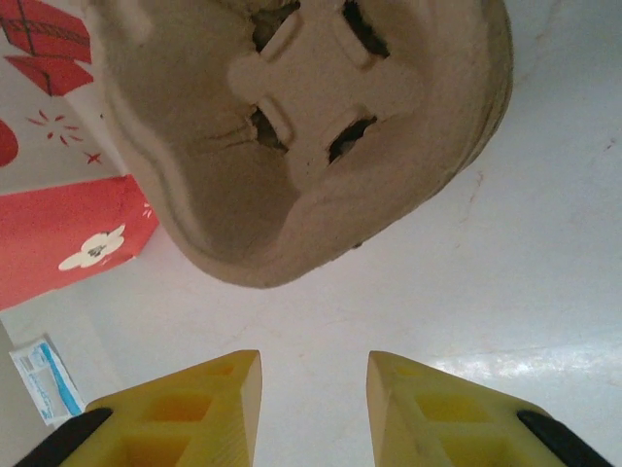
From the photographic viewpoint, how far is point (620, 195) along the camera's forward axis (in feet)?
0.438

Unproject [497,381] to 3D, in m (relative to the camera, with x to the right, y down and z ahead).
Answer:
(0.087, 0.068, 0.175)

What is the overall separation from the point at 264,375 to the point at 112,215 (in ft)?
0.452

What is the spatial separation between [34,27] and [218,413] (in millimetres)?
231

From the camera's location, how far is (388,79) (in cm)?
11.4

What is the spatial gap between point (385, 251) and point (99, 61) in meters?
0.137

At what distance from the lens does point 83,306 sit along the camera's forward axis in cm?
35.0

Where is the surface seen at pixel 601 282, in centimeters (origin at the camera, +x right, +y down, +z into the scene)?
(11.1, 1.9, 14.4)

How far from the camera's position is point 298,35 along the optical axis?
0.124 meters

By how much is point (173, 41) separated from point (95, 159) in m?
0.082

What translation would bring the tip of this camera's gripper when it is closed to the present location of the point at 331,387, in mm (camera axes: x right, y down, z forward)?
(12, 58, 132)

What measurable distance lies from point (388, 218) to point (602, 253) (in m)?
0.110

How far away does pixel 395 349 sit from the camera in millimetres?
197

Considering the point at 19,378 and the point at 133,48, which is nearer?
the point at 133,48

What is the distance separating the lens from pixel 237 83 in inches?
5.40

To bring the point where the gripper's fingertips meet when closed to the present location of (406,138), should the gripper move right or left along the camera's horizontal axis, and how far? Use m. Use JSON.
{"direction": "right", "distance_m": 0.019}

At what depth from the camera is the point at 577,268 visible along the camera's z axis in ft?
0.480

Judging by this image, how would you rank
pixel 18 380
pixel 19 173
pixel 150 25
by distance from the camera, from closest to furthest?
pixel 150 25 < pixel 19 173 < pixel 18 380

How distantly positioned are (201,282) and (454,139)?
0.217 metres

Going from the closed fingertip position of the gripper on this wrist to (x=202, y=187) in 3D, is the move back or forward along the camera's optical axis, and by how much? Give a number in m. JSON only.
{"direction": "forward", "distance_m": 0.027}

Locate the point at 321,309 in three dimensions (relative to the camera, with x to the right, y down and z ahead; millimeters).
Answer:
(7, 43, 214)

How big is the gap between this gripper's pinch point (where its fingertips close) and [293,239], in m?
0.033

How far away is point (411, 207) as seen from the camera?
8.1cm

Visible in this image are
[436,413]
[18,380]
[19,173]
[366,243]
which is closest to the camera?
[436,413]

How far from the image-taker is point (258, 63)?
13.4cm

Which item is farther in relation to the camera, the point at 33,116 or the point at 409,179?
the point at 33,116

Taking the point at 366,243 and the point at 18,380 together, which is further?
the point at 18,380
